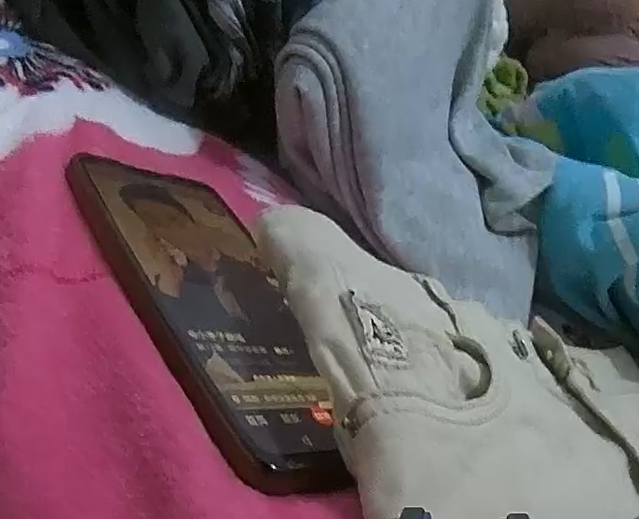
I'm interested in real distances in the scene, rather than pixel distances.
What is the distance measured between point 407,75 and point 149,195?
7.86 inches

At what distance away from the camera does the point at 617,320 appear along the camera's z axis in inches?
19.76

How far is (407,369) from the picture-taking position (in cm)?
20.8

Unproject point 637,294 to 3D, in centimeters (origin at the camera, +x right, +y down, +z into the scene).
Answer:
(23.3, 2.2, 47.7)

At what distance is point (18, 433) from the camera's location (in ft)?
0.504

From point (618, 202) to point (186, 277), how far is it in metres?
0.353

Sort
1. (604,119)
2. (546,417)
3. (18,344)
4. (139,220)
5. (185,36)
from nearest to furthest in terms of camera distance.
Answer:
(18,344), (139,220), (546,417), (185,36), (604,119)

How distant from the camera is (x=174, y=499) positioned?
14.7cm

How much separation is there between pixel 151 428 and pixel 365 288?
0.101m

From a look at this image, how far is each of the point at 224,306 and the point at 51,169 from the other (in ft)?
0.286

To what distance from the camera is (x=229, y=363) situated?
19.8 centimetres

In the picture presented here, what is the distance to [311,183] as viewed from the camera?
1.309 ft

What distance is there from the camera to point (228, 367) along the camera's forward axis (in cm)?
19.6

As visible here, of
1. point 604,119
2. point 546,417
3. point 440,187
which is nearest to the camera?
point 546,417

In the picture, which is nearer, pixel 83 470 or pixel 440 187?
pixel 83 470

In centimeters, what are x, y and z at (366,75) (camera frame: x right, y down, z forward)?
(2.2, -9.7, 36.0)

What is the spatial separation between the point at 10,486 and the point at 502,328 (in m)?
0.275

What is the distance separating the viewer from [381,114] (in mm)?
376

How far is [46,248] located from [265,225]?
8.3cm

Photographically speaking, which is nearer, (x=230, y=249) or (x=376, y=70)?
(x=230, y=249)

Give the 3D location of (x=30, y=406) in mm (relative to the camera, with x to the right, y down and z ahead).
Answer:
(-72, 33, 159)

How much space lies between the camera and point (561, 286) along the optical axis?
0.495m

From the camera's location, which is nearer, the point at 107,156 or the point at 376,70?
the point at 107,156
